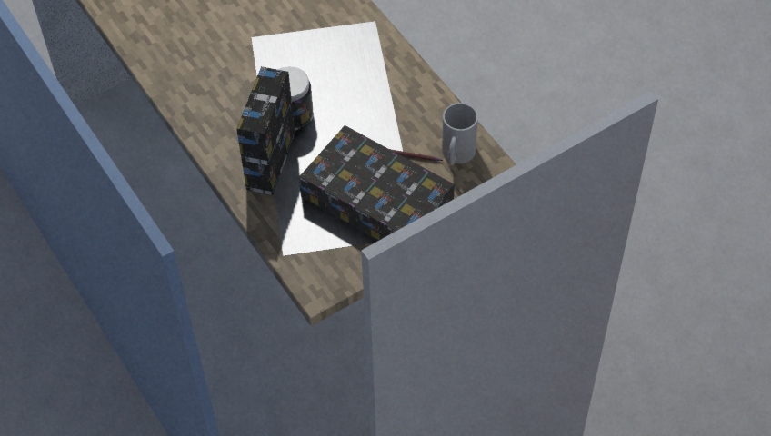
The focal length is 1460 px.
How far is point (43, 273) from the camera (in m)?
3.637
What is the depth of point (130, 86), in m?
3.974
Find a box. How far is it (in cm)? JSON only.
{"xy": [371, 185], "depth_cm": 277.0}
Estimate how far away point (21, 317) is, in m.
3.566
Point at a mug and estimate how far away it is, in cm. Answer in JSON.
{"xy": [459, 133], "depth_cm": 280.1}
